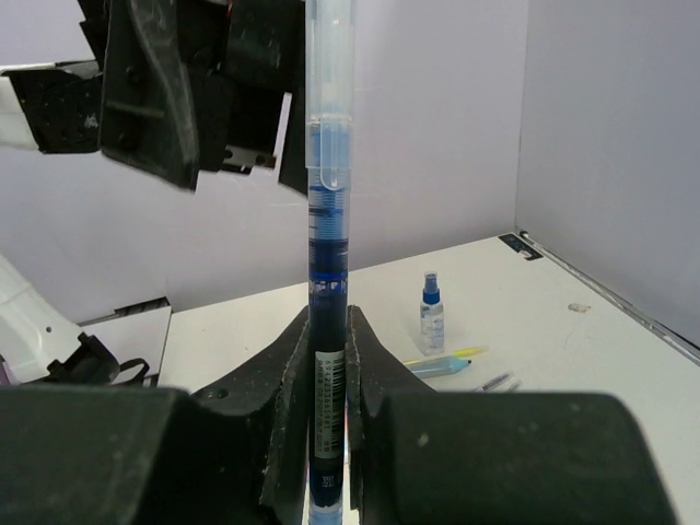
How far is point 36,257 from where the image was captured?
0.73 meters

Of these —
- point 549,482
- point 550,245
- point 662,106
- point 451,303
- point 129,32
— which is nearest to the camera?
point 549,482

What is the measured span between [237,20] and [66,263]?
2.302ft

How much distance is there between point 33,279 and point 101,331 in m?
0.15

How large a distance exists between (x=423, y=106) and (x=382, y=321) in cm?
39.2

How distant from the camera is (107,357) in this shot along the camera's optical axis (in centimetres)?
51.1

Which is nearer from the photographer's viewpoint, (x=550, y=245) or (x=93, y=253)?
(x=93, y=253)

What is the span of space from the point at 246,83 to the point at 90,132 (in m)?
0.14

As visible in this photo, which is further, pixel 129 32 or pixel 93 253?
pixel 93 253

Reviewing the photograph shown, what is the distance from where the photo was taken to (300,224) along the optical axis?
2.695 feet

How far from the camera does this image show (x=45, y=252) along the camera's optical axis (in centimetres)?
73.1

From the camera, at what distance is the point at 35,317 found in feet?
1.49

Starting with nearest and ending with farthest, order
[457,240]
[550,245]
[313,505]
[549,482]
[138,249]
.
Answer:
[549,482] → [313,505] → [138,249] → [550,245] → [457,240]

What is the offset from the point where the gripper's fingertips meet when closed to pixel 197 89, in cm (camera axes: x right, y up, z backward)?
(-7.1, 10.7, -6.6)

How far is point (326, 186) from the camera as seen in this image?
0.315 feet

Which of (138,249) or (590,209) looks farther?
(138,249)

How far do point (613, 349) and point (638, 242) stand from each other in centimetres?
17.9

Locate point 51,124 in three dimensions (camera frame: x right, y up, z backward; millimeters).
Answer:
(-209, 101, -297)

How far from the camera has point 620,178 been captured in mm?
641

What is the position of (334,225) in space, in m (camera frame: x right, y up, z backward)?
(-0.004, 0.010, -0.098)

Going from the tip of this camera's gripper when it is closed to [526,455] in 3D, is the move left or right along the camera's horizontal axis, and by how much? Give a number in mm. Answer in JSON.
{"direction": "right", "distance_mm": 19}

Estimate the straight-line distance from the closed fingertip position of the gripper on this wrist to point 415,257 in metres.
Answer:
0.72

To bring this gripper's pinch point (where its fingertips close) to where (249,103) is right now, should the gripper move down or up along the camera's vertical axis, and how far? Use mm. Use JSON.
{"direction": "up", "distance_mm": 110}

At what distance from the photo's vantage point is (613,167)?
0.65 meters

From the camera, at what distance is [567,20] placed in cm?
65.9

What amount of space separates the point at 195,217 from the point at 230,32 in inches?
23.23

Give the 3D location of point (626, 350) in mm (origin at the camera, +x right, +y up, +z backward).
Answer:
(373, -111, -573)
